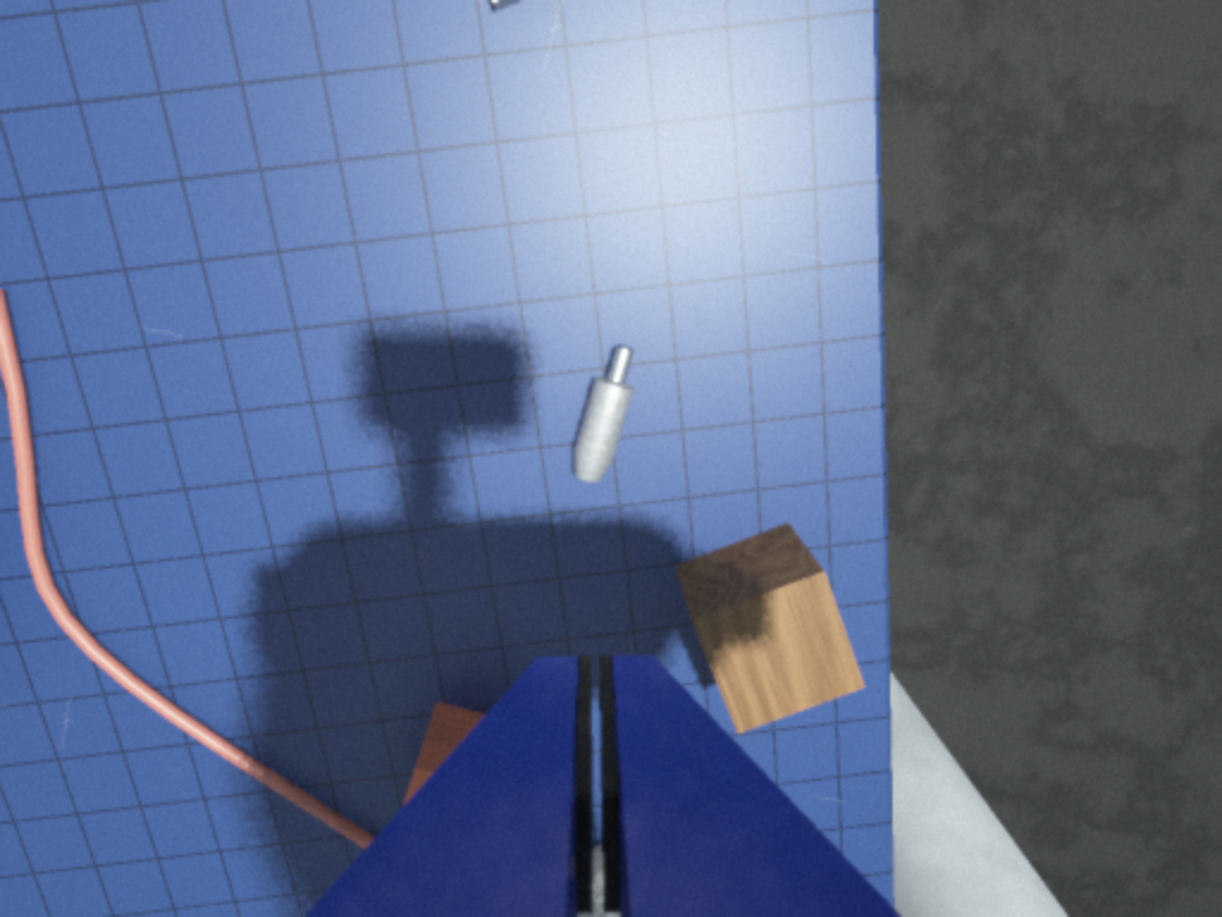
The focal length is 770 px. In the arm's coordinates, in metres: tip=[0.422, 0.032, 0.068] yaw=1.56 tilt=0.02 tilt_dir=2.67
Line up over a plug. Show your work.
Plug: pixel (605, 419)
Spot straight below the gripper: (589, 467)
Offset right in the image ≈ 0.005 m
Offset up in the image ≈ 0.014 m
Image right, in the arm's axes = (cos(yaw), sin(yaw)) = (cos(1.56), sin(1.56)) = (0.011, 1.000)
Image up, in the arm's axes = (-sin(yaw), cos(yaw)) = (-1.000, 0.011)
Move = offset right * image right + offset up * image up = 0.005 * (0.011, 1.000) + 0.014 * (-1.000, 0.011) = (-0.014, 0.005) m
Goal = tip + move = (0.422, 0.032) + (-0.014, 0.005) = (0.408, 0.037) m
Length of the move = sqrt((-0.014)^2 + 0.005^2) = 0.015 m
Already lined up (within 0.02 m)? 0.015 < 0.02, so yes
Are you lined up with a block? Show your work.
Block: pixel (769, 626)
Spot straight below the gripper: (589, 467)
Offset right in the image ≈ 0.048 m
Offset up in the image ≈ -0.037 m
Image right, in the arm's axes = (cos(yaw), sin(yaw)) = (cos(1.56), sin(1.56)) = (0.011, 1.000)
Image up, in the arm's axes = (-sin(yaw), cos(yaw)) = (-1.000, 0.011)
Move = offset right * image right + offset up * image up = 0.048 * (0.011, 1.000) + (-0.037) * (-1.000, 0.011) = (0.038, 0.048) m
Goal = tip + move = (0.422, 0.032) + (0.038, 0.048) = (0.460, 0.080) m
Length of the move = sqrt(0.038^2 + 0.048^2) = 0.061 m
Lined up (within 0.02 m)? 0.061 >= 0.02, so no
